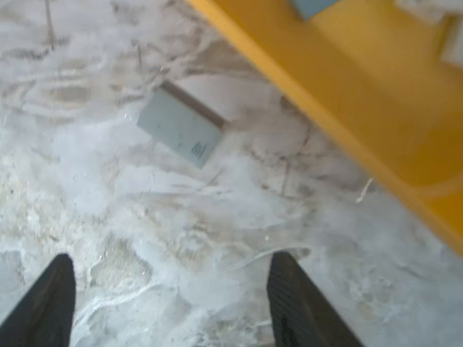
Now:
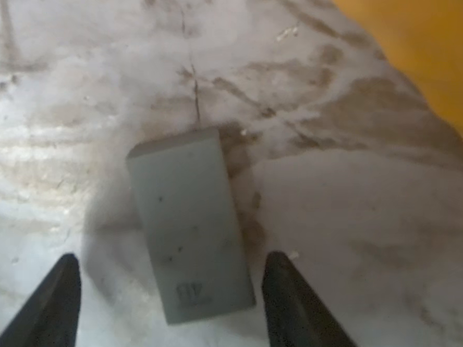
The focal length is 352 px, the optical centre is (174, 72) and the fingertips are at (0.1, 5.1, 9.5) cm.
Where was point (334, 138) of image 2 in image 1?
[204, 69]
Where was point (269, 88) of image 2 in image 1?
[172, 47]
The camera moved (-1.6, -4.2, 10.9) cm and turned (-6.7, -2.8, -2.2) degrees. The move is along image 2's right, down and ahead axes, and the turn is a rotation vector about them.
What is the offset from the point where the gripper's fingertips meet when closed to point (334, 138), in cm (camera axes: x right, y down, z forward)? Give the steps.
In image 1: (204, 69)
Lens distortion: small
Corrected for the turn = (204, 69) rotated by (6.7, 2.8, 2.2) degrees = (223, 29)
Disparity in x = 223 - 334 = -111 px
Pixels from centre = 223 - 174 = 49 px
Depth = (focal length * move right - pixels from centre * move ahead) / disparity = (352 * (-1.6) - 49 * 10.9) / (-111) = (-563.2 - 534.1) / (-111) = -1097.3 / (-111) = 9.9 cm
Right of the camera ~ 4.5 cm
Down from the camera ~ 1.7 cm
Offset = (right, down, depth) - fingertips = (4.5, 1.7, 9.9) - (0.1, 5.1, 9.5) = (4.4, -3.4, 0.4) cm
Would closing now pinch that exact spot? no
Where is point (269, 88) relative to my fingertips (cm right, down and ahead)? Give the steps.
In image 1: (172, 47)
Lens distortion: small
Corrected for the turn = (172, 47) rotated by (6.7, 2.8, 2.2) degrees = (191, 5)
Disparity in y = 5 - 88 = -83 px
Pixels from centre = 5 - 72 = -67 px
Depth = (focal length * move down - pixels from centre * move ahead) / disparity = (352 * (-4.2) - (-67) * 10.9) / (-83) = (-1478.4 - (-730.3)) / (-83) = -748.1 / (-83) = 9.0 cm
Right of the camera = (x - centre x) * depth / focal length = (269 - 174) * 9.0 / 352 = 2.4 cm
Down from the camera = (y - centre y) * depth / focal length = (88 - 72) * 9.0 / 352 = 0.4 cm
Offset = (right, down, depth) - fingertips = (2.4, 0.4, 9.0) - (0.1, 5.1, 9.5) = (2.3, -4.7, -0.5) cm
Would closing now pinch that exact spot? no
